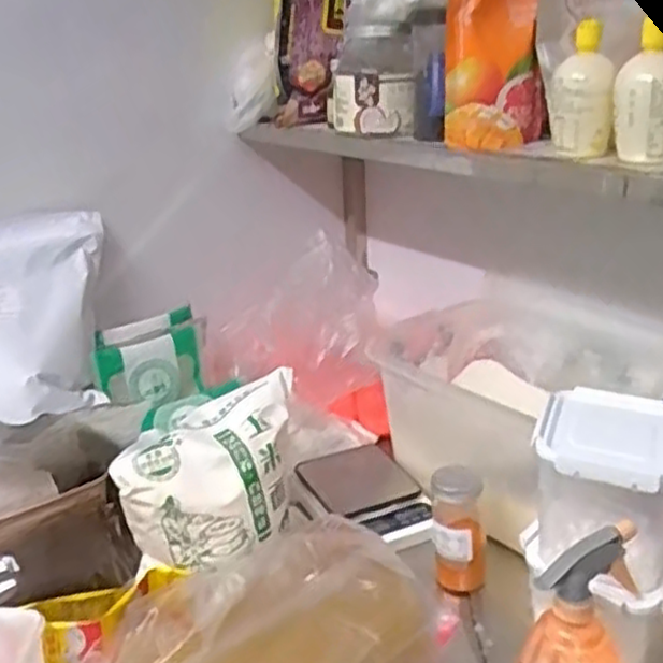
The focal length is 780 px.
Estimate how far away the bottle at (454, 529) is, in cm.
80.2
